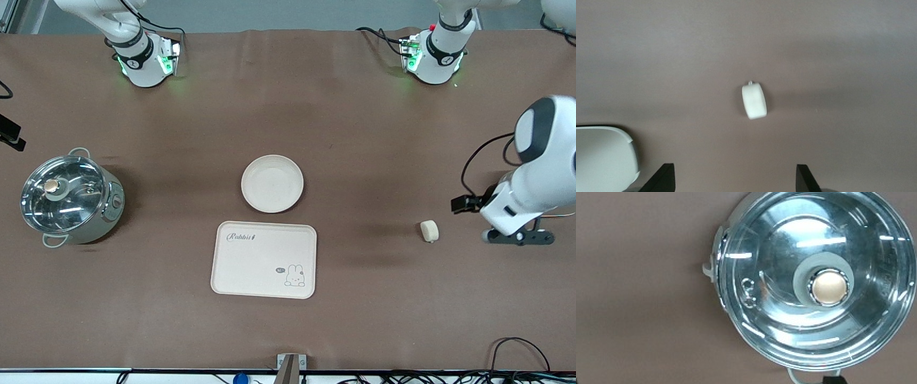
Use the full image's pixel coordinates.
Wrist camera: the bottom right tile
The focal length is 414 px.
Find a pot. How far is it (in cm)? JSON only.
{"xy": [818, 287], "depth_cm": 45.7}
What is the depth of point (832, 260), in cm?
47.3
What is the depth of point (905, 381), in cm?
66.0
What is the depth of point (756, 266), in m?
0.576
